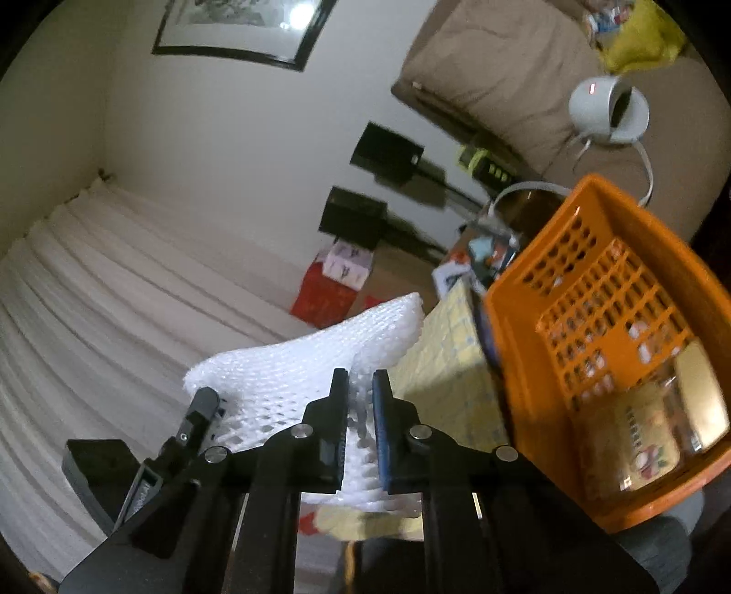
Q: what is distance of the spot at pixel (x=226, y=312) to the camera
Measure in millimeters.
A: Roughly 1014 mm from the viewpoint.
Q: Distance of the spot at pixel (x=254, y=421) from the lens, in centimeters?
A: I'd say 15 cm.
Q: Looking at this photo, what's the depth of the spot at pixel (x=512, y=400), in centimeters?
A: Estimated at 26 cm.
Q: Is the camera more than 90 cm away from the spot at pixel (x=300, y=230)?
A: yes
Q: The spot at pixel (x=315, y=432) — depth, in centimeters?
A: Roughly 8 cm from the viewpoint.
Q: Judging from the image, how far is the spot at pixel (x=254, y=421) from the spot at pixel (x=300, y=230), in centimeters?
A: It's about 126 cm.
